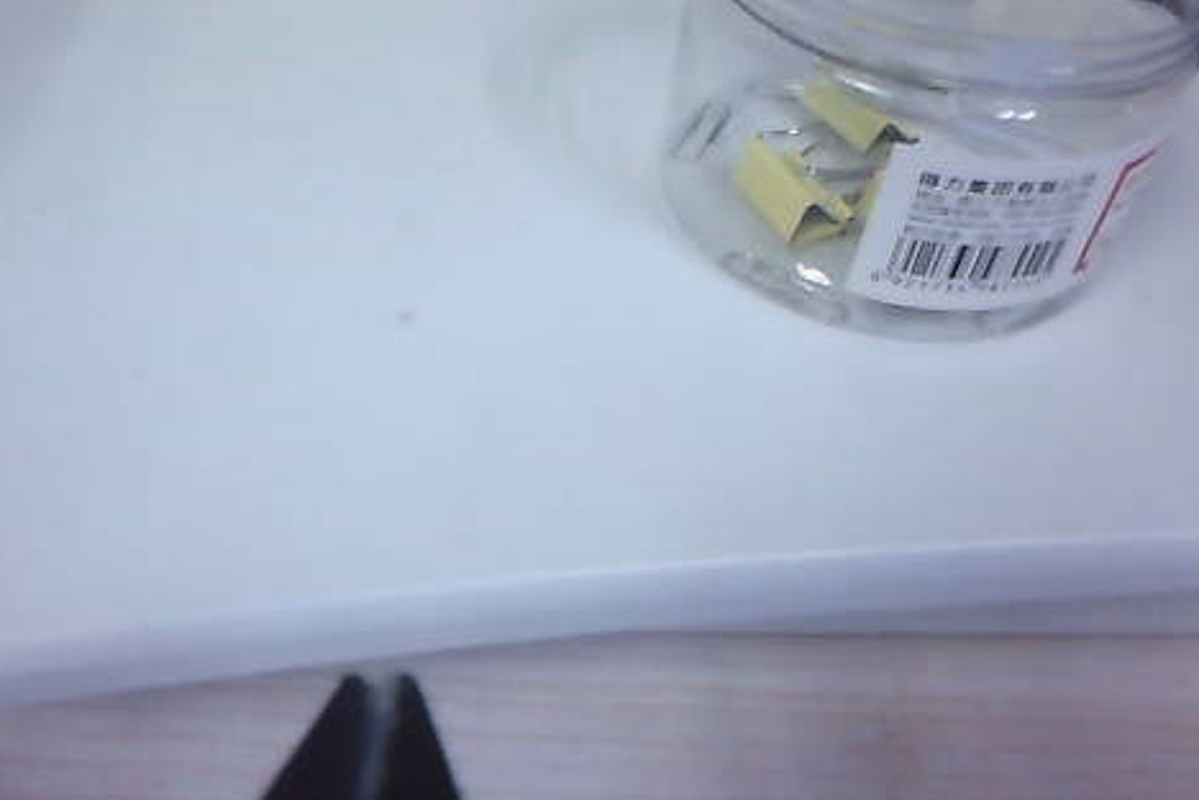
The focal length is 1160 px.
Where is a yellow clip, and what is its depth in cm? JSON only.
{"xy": [803, 208], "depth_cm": 23.2}
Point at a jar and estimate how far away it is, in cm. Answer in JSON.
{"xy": [946, 34], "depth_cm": 20.4}
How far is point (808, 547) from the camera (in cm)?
20.1
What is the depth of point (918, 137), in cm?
21.0
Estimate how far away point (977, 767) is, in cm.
23.2
